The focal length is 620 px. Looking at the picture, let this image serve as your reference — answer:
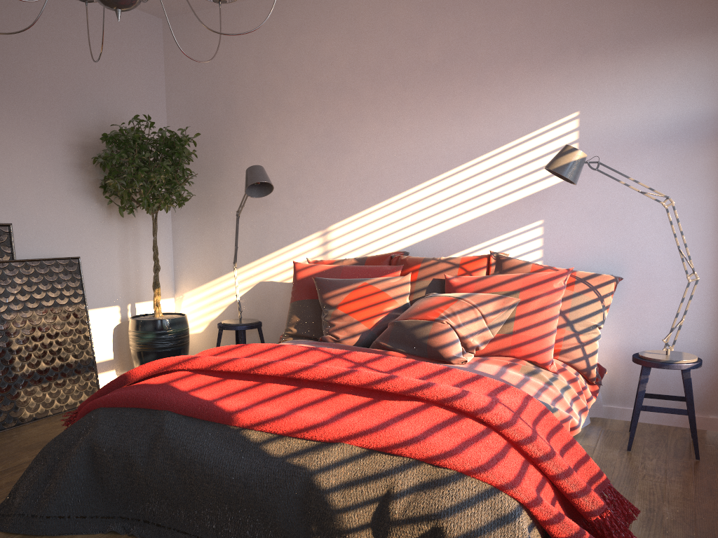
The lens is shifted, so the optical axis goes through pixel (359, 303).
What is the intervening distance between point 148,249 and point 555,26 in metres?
3.42

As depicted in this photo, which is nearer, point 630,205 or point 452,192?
point 630,205

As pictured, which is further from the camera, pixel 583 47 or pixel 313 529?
pixel 583 47

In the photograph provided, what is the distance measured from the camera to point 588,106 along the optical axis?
12.1 feet

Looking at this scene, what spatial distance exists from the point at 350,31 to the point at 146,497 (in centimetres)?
338

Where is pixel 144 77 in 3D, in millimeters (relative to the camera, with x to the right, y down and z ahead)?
(-1708, -1802, 4951)

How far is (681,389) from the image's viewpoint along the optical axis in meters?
3.64

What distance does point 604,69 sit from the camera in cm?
364

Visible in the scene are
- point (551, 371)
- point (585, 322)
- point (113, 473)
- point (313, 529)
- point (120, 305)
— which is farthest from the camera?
point (120, 305)

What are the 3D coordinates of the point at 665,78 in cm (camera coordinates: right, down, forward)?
(173, -127, 350)

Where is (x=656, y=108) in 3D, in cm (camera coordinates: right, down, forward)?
(170, -111, 354)

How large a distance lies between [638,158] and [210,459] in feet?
9.56

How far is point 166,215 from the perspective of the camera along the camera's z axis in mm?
5225

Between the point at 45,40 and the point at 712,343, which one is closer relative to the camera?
the point at 712,343

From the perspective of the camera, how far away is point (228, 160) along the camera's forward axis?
16.2ft

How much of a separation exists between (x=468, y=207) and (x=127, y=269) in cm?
268

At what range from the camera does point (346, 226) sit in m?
4.52

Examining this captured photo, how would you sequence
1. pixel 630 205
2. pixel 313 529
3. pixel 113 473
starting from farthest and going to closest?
pixel 630 205 → pixel 113 473 → pixel 313 529

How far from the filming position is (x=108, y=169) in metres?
4.68

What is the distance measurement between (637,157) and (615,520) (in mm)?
2396

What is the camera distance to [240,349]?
9.90ft

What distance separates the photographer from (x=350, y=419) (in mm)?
2175

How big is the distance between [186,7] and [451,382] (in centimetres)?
392
